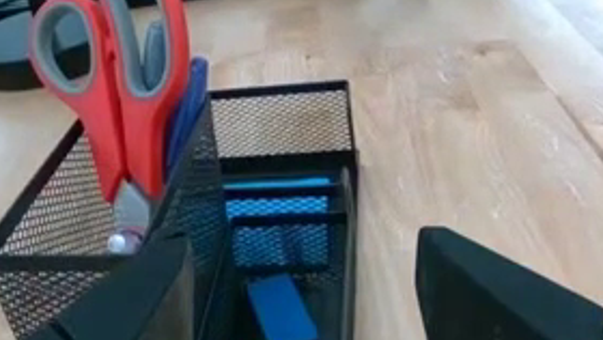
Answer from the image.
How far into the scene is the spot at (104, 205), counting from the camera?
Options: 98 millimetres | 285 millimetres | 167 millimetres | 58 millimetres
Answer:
285 millimetres
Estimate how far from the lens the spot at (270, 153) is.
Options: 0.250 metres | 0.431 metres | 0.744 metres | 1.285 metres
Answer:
0.431 metres
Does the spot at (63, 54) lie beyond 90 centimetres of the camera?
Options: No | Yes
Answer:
No
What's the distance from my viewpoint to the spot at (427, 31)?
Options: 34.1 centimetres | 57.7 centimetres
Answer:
57.7 centimetres
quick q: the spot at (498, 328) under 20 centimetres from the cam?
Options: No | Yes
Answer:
Yes
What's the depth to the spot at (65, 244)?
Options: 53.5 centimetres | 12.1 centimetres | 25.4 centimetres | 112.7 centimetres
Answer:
25.4 centimetres
